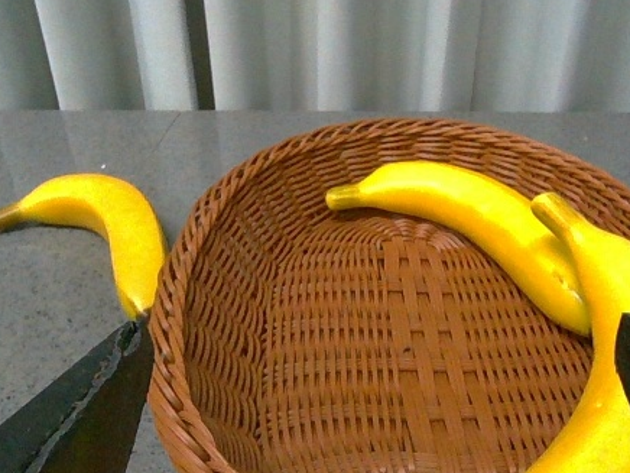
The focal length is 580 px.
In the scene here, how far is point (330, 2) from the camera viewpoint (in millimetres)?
565

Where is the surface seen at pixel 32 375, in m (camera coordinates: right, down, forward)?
(-0.148, 0.073, 0.306)

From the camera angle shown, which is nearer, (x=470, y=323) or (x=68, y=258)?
(x=470, y=323)

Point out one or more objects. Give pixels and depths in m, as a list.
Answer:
- banana [101, 217]: 0.384 m

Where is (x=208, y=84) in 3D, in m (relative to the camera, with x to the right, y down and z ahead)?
(-0.118, -0.169, 0.633)

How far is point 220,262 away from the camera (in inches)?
12.36

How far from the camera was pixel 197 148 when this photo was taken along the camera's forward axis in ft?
1.778

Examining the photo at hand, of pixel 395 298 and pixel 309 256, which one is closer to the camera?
pixel 395 298

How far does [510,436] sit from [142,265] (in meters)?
0.215

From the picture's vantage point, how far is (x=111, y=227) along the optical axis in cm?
37.1

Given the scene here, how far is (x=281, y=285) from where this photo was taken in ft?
1.134

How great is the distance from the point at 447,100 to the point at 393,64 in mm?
72

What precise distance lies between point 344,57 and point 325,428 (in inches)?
17.15

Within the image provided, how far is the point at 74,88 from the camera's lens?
62.4 cm

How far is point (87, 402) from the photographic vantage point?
7.8 centimetres

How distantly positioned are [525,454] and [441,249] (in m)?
0.149

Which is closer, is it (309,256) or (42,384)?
(42,384)

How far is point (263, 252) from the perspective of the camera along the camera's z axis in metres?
0.359
